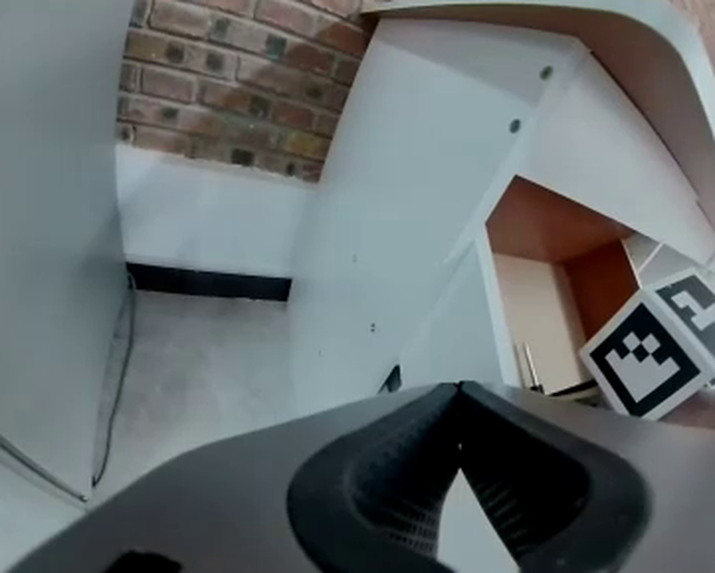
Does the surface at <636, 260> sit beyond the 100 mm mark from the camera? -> Yes
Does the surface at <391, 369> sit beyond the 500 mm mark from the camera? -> No
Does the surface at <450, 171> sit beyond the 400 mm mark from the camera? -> No
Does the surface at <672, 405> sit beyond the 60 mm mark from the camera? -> Yes
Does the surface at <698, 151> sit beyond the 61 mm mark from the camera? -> Yes
